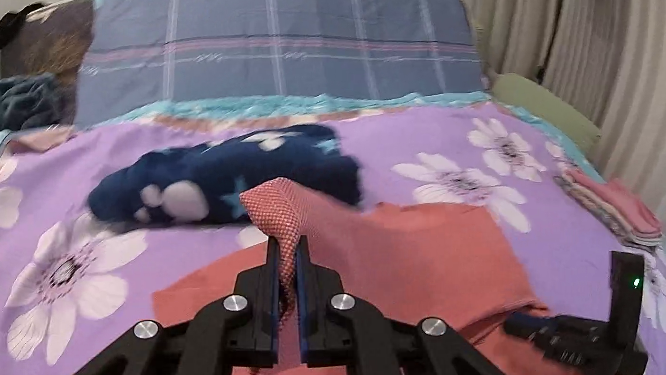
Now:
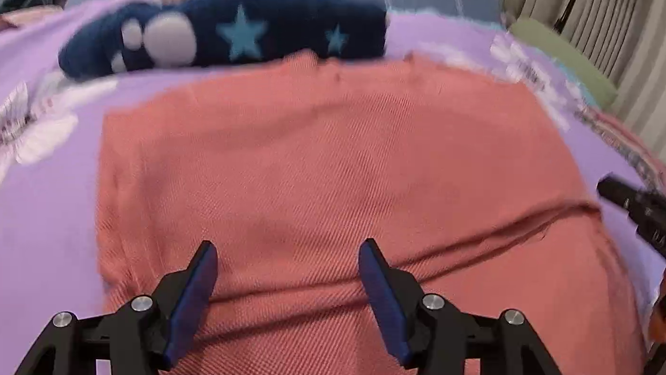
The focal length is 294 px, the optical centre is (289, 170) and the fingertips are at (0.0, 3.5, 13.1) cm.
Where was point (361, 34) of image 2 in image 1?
[338, 188]
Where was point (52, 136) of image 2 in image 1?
[108, 296]
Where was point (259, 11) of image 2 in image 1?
[254, 176]
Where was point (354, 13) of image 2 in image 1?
[330, 172]
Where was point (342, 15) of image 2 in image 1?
[321, 175]
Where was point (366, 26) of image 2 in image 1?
[341, 182]
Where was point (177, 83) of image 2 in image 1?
[199, 264]
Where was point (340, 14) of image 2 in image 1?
[319, 175]
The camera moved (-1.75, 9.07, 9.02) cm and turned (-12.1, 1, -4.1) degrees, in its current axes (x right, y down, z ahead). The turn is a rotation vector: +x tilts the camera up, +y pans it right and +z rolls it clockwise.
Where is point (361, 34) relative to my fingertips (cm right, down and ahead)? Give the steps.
Same point in image 1: (338, 188)
Lens distortion: too large to triangulate
Estimated depth: about 27.0 cm
Right of the camera: about 7.4 cm
Down from the camera: about -13.9 cm
Offset = (right, down, depth) - fingertips = (7.4, -13.9, 27.0) - (0.0, 3.5, 13.1) = (7.4, -17.4, 13.9) cm
Is that point where the fingertips would close? no
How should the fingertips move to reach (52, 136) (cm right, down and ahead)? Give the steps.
Same point in image 1: (108, 296)
Lens distortion: too large to triangulate
Estimated depth: about 17.3 cm
Right of the camera: about -18.6 cm
Down from the camera: about -2.7 cm
Offset = (right, down, depth) - fingertips = (-18.6, -2.7, 17.3) - (0.0, 3.5, 13.1) = (-18.6, -6.2, 4.2) cm
Is that point where the fingertips would close? no
